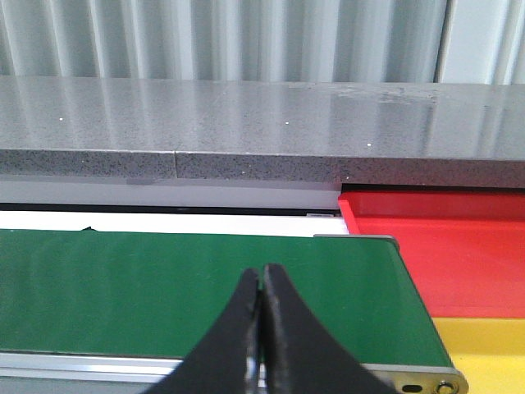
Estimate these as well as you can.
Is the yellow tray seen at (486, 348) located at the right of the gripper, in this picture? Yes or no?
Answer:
yes
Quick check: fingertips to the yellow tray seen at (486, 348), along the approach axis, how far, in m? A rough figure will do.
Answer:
about 0.17 m
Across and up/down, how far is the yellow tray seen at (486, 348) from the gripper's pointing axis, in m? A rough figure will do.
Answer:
0.18 m to the right, 0.17 m down
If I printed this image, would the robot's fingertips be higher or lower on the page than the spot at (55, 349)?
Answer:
higher
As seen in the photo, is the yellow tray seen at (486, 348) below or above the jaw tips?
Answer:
below
